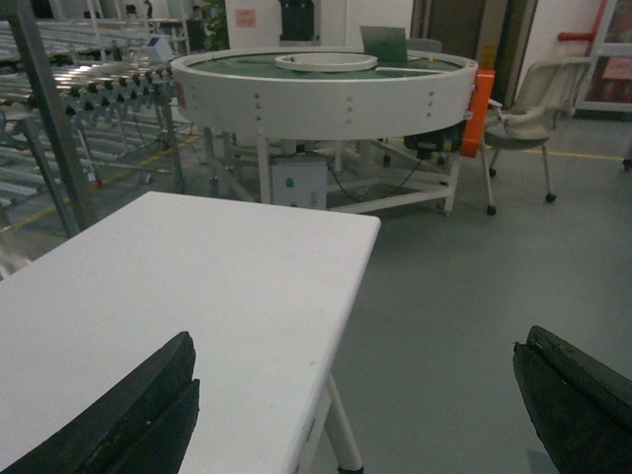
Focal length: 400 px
<question>Is the spot at (187, 317) or the spot at (524, 349) the nearer one?</question>
<answer>That's the spot at (524, 349).</answer>
<question>Compare the depth of the spot at (332, 271) and the spot at (153, 85); which is closer to the camera?</question>
<answer>the spot at (332, 271)</answer>
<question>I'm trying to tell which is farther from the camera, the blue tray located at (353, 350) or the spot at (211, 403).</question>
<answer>I can't answer that: there isn't a blue tray in the photo.</answer>
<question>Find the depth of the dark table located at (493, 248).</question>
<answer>I'd need a view that shows the dark table, and this one doesn't.</answer>
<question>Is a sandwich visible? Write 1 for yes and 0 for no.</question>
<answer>0</answer>
